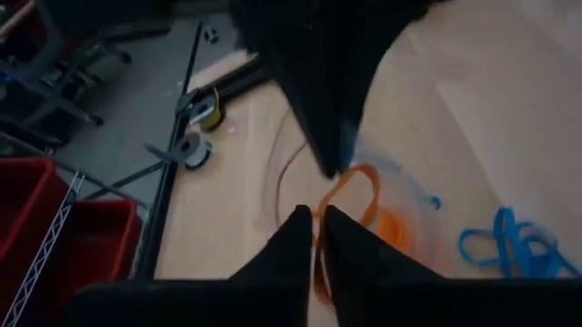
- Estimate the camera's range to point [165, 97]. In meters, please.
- Roughly 2.578 meters.
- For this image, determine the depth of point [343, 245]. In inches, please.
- Roughly 3.0 inches.
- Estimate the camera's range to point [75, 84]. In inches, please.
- Roughly 130.4 inches.
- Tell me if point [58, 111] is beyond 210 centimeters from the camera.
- Yes.
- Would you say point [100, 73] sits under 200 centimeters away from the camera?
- No.
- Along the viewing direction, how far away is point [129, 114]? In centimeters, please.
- Roughly 274.8 centimeters.
